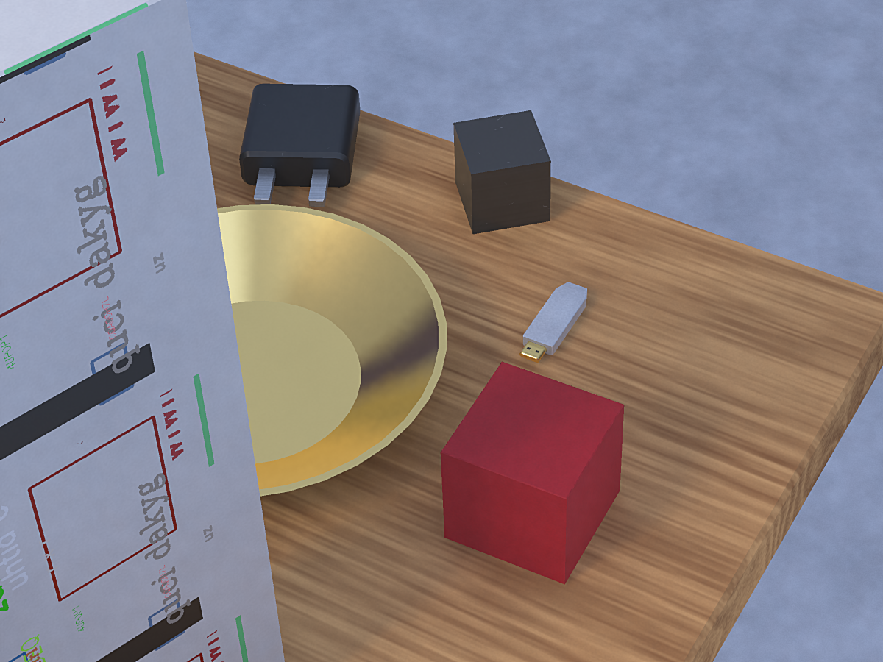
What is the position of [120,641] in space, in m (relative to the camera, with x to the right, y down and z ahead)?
(-0.091, 0.088, 0.577)

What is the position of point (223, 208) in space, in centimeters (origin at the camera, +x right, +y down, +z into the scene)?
(-8.5, -4.8, 78.8)

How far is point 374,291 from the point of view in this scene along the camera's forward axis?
768mm

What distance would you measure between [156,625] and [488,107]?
62.58 inches

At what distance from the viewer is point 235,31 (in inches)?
88.19

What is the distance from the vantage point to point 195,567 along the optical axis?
58.1cm

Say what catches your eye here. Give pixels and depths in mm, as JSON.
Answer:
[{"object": "plug", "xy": [299, 139], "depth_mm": 824}]

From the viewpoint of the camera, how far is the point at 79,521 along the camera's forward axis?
53.5 cm

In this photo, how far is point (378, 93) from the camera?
2156mm

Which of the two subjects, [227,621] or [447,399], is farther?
[447,399]

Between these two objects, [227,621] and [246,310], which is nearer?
[227,621]

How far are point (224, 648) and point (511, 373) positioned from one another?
0.476 ft

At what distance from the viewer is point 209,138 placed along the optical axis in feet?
2.81

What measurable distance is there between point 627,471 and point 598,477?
0.135 feet

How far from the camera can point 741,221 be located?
6.561 feet

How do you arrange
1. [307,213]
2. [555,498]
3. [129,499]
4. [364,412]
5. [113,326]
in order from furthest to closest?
1. [307,213]
2. [364,412]
3. [555,498]
4. [129,499]
5. [113,326]

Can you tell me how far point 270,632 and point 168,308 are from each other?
0.15 meters

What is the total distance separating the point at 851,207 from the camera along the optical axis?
6.591 ft
